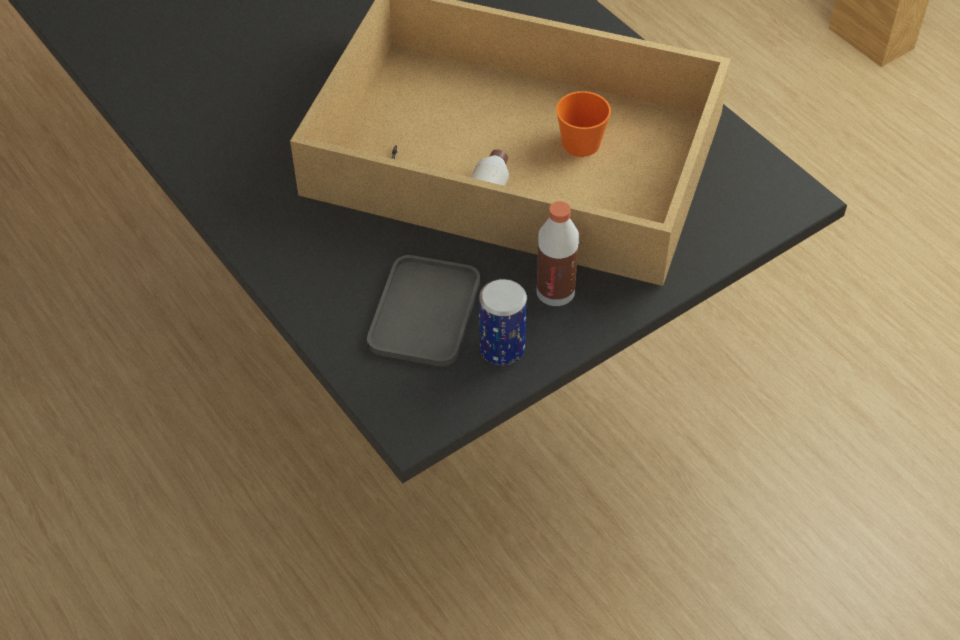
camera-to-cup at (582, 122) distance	8 ft
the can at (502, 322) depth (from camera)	7 ft
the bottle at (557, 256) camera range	7 ft
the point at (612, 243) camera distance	7 ft
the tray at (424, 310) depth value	7 ft
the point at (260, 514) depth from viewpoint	9 ft
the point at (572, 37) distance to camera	8 ft
